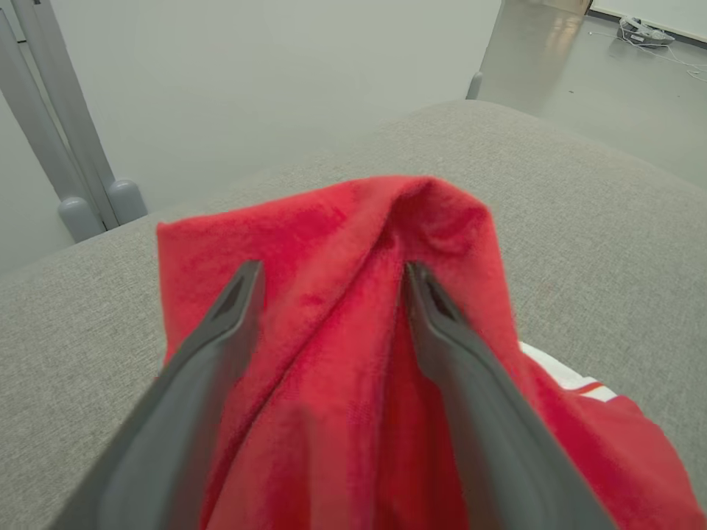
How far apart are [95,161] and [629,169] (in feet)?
2.25

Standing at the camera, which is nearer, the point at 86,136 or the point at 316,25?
the point at 86,136

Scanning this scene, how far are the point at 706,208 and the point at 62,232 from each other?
0.80 metres

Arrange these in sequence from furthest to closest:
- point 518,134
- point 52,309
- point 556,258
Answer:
point 518,134, point 556,258, point 52,309

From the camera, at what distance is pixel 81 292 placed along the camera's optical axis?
0.703 feet

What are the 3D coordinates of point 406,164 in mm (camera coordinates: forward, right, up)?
(383, 55, 107)

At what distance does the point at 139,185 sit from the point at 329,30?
0.39m

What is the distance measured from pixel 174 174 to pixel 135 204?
7.3cm

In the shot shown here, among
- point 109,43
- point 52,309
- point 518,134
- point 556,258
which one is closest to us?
point 52,309

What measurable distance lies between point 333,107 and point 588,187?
45.5cm

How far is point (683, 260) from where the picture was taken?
33.0cm

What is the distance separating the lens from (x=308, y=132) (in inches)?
26.46

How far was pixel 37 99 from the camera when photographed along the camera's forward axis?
0.36 m

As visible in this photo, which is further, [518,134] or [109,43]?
[518,134]

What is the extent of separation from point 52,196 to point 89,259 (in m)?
0.30

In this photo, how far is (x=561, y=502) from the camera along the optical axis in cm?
5.4

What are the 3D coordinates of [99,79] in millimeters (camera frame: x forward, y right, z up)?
(395, -306, 225)

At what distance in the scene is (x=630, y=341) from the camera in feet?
0.82

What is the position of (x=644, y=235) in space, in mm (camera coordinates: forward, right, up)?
(349, 269, 28)

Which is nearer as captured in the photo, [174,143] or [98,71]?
[98,71]

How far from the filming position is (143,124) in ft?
1.51

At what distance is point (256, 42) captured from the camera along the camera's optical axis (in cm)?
50.2

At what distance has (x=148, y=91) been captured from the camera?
1.450 feet
